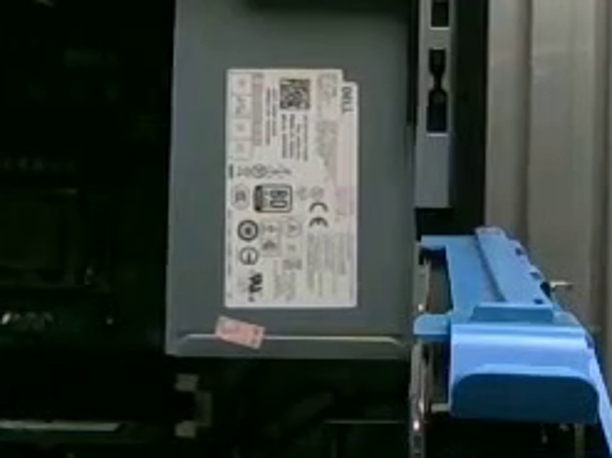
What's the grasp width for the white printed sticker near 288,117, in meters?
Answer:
0.041 meters
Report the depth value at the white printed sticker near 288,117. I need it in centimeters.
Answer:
31.8 centimeters
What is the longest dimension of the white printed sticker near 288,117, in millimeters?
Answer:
77 millimeters
